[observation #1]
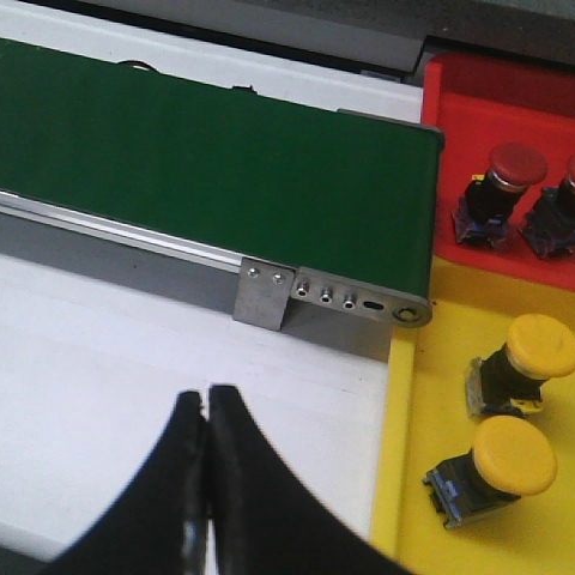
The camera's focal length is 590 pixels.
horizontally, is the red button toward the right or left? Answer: right
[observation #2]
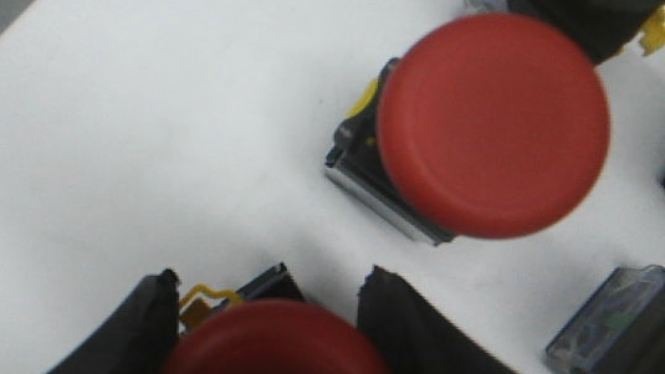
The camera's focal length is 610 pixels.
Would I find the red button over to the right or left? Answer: right
